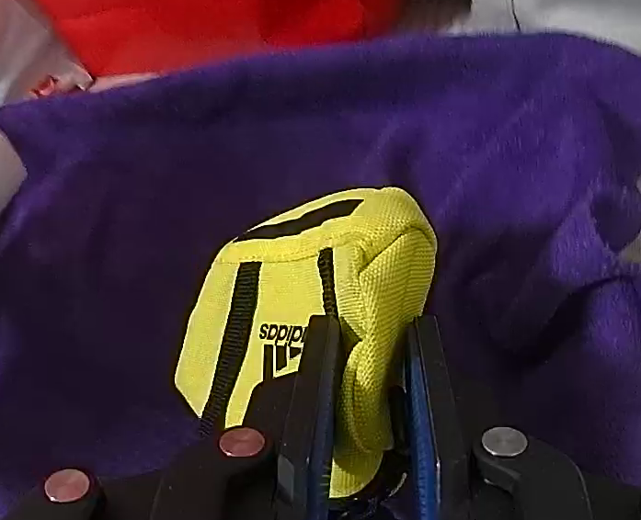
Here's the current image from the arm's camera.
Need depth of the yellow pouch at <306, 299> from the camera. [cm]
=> 13.6 cm
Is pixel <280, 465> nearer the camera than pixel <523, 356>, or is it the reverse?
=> pixel <280, 465>
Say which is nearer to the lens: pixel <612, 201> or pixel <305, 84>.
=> pixel <612, 201>
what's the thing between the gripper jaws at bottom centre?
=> a small yellow adidas bag
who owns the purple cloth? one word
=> Unknown
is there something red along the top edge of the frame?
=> yes, there's something red
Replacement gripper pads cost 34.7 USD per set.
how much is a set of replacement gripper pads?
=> A set costs 34.7 USD.
